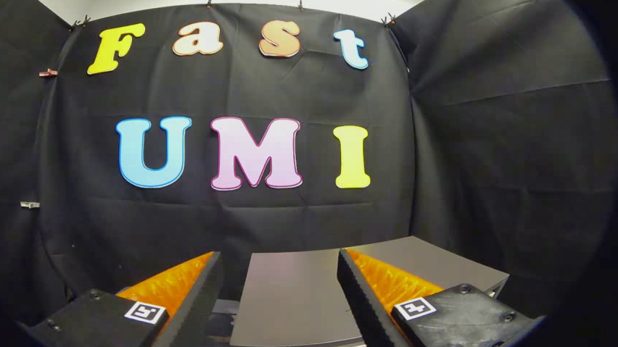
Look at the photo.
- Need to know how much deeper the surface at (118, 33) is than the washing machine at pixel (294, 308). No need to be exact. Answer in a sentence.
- Behind the washing machine at pixel (294, 308), at a greater camera distance, sits the surface at (118, 33), by 44 centimeters.
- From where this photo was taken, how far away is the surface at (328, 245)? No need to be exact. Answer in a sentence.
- The surface at (328, 245) lies at roughly 98 centimeters from the camera.
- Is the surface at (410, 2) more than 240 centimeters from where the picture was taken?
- no
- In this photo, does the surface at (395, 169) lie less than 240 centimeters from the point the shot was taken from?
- yes
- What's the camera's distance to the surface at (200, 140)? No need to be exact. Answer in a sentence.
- The distance from the camera to the surface at (200, 140) is 86 centimeters.
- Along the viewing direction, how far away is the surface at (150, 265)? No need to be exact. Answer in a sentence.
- The z-distance from the camera to the surface at (150, 265) is 76 centimeters.
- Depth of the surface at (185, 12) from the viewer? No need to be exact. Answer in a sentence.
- The range from the camera to the surface at (185, 12) is 83 centimeters.
